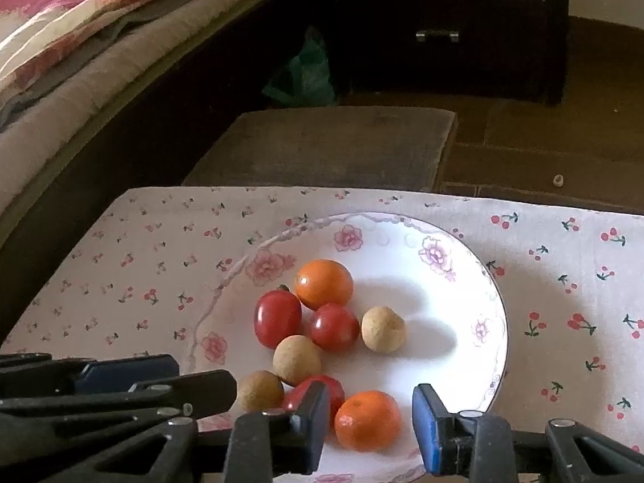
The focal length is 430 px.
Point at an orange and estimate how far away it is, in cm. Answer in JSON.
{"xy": [368, 421], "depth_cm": 20.0}
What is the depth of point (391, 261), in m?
0.283
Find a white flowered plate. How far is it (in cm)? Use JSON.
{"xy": [468, 309], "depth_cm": 24.0}
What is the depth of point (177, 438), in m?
0.080
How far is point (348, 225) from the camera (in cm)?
28.9
